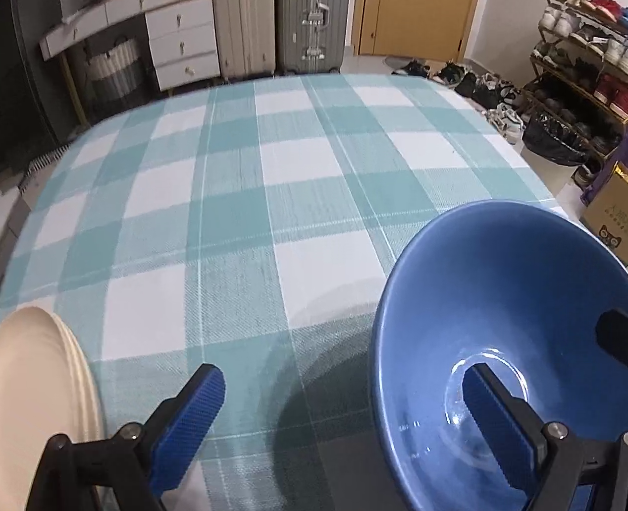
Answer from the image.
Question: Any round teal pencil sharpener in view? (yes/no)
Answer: No.

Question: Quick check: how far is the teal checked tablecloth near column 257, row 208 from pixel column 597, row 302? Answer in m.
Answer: 0.268 metres.

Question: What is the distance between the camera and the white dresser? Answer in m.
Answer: 1.179 metres.

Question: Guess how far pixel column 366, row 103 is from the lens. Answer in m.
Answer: 0.392 metres.

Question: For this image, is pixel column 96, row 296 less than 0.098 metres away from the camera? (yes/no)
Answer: No.

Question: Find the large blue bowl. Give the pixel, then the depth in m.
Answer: column 519, row 347, 0.151 metres

